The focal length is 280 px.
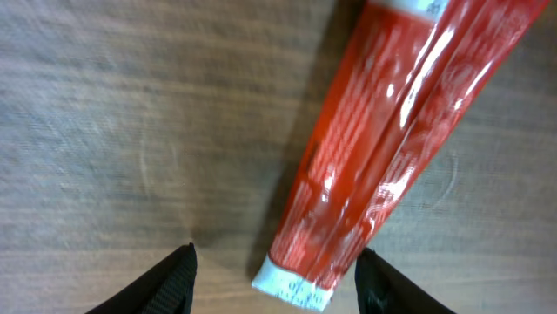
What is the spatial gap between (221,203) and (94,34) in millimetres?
55

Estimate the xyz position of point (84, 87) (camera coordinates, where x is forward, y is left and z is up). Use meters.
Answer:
(0.061, 0.042, 0.015)

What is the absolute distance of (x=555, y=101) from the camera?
0.09 metres

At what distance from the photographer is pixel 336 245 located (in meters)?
0.09

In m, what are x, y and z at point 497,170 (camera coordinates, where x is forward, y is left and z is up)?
(0.102, -0.081, -0.005)

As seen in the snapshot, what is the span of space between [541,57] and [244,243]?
0.348ft

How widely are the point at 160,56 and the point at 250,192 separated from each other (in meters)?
0.05

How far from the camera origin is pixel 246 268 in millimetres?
115

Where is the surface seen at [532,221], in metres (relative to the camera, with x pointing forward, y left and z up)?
(0.129, -0.118, -0.030)

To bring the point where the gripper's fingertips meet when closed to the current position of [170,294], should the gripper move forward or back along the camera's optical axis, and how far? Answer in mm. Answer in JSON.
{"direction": "back", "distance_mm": 21}

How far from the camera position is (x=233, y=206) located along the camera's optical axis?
9.1 cm

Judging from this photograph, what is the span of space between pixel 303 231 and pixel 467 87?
5.6 centimetres

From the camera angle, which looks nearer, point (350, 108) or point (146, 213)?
point (350, 108)

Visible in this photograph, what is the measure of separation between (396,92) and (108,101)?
0.06 meters

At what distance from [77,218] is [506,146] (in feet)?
0.46

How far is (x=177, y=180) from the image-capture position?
81 millimetres

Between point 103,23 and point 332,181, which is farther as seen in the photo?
point 332,181

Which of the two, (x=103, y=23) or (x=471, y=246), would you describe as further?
(x=471, y=246)

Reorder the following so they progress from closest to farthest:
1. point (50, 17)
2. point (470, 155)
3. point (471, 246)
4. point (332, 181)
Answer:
point (50, 17) < point (332, 181) < point (470, 155) < point (471, 246)

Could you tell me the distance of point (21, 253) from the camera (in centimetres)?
8.9

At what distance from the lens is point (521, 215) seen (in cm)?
12.4

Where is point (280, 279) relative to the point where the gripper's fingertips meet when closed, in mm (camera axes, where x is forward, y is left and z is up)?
(1, -2, -7)

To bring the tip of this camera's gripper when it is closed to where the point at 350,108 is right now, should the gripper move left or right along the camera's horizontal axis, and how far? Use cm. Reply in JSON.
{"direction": "right", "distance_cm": 1.7}

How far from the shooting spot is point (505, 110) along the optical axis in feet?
0.28

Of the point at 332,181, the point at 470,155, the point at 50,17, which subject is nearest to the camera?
the point at 50,17

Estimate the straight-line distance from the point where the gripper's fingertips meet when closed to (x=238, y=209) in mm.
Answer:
21

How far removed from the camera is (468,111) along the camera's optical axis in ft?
0.27
